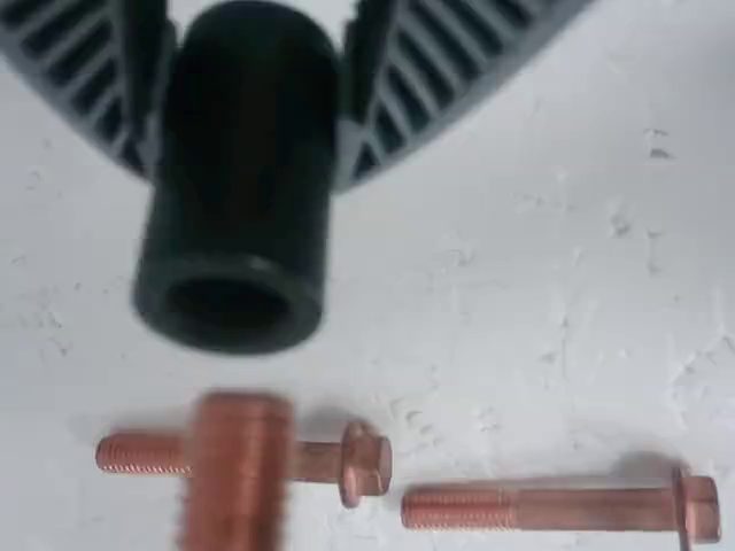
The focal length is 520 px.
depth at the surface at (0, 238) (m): 0.250
